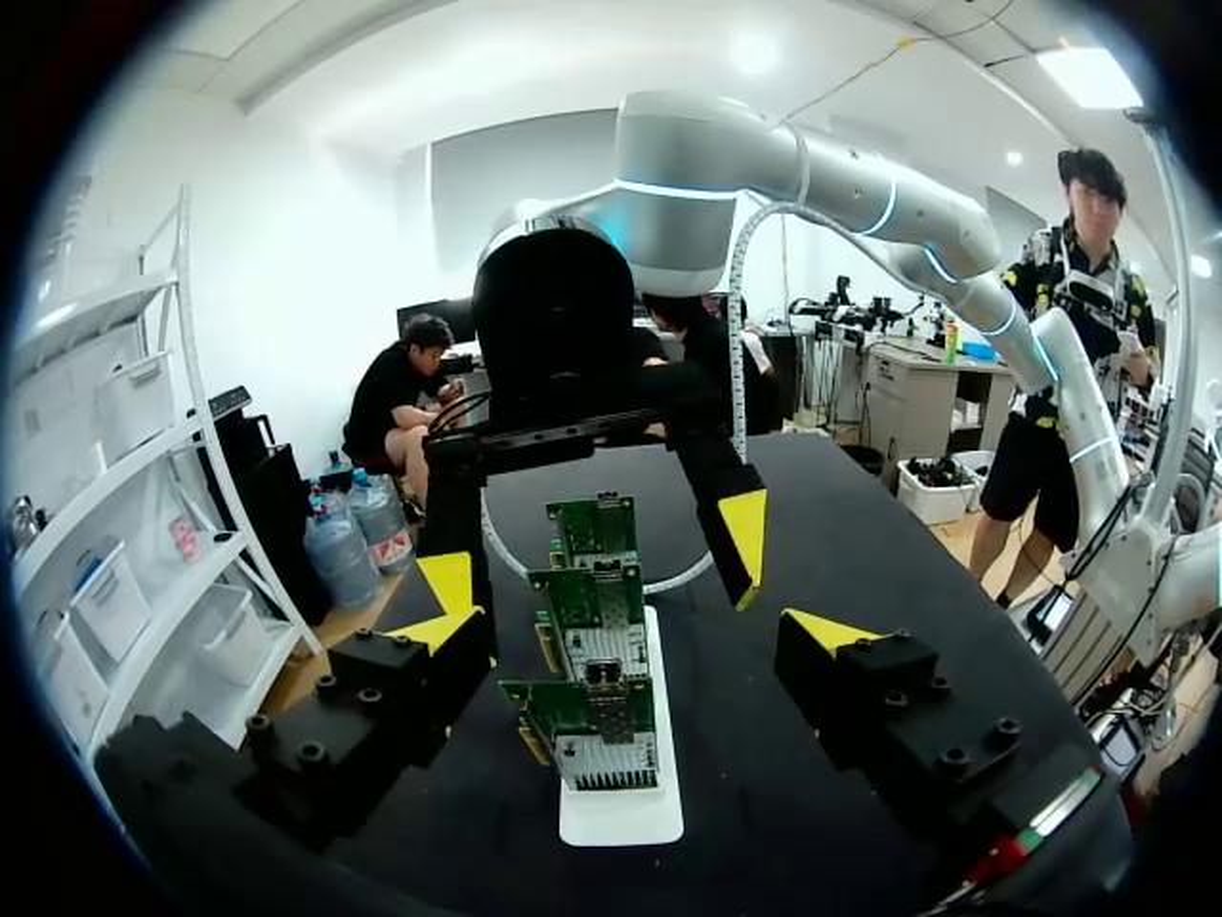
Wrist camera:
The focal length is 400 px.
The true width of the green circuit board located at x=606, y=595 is 2.2 inches.
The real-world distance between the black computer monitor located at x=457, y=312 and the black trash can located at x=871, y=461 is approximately 111.8 inches.
